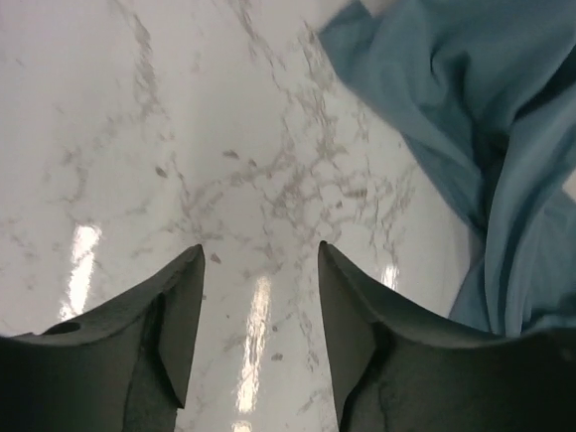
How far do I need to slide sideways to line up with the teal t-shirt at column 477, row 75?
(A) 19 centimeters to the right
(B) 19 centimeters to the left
A

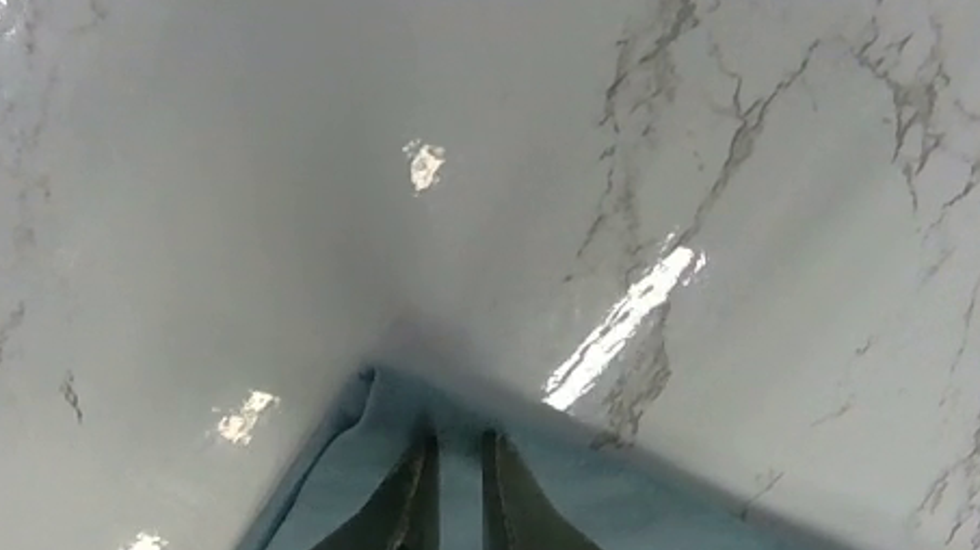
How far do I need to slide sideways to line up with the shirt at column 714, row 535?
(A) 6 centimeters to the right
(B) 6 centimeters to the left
A

